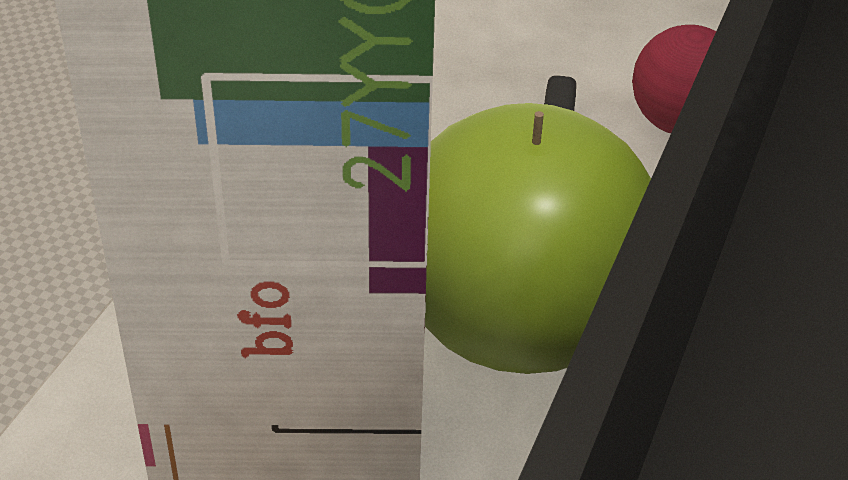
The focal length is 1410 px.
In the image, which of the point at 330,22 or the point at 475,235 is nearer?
the point at 330,22

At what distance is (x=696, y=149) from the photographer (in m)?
0.33

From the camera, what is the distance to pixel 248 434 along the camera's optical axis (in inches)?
13.04

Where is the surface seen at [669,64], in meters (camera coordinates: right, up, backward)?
(0.085, 0.061, -0.490)

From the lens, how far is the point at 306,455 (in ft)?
1.11

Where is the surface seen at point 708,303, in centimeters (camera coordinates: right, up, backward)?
(9.1, -2.0, -45.2)

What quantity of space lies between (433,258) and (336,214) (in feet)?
0.38

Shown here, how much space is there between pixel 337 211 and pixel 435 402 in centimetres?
15.5

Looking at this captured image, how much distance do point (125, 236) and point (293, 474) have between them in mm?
86

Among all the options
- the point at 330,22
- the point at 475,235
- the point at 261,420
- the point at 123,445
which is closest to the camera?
the point at 330,22

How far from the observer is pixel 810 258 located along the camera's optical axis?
46.8 centimetres

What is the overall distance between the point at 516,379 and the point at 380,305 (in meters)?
0.14

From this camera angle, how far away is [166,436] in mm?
332

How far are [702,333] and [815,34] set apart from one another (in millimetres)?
172

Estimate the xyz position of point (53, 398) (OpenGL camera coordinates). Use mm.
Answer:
(-111, -47, -423)

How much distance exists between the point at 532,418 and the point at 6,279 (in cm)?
110.0

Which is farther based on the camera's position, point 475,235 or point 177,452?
point 475,235

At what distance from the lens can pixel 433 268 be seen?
395mm

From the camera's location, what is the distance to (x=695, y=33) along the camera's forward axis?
1.620 ft

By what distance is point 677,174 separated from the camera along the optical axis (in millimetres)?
320

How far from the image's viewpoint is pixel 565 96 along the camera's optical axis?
1.675ft

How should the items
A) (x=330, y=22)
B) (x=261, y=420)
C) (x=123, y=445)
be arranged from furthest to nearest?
(x=123, y=445) → (x=261, y=420) → (x=330, y=22)

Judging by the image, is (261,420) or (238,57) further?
(261,420)
